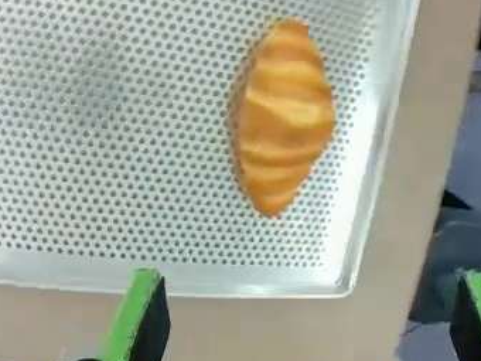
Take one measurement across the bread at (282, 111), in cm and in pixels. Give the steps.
Actual size ≈ 14.0 cm
Opposite edges: (282, 20), (282, 213)
Apparent size = 213 - 20 = 193 px
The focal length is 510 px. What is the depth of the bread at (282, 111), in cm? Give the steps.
Distance = focal length · actual size / apparent size = 510 · 14.0 / 193 = 37.0 cm
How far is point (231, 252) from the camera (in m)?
0.403
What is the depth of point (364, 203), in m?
0.436
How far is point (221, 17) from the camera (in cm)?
36.0
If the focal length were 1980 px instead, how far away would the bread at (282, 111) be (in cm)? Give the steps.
Distance = focal length · actual size / apparent size = 1980 · 14.0 / 193 = 143.6 cm
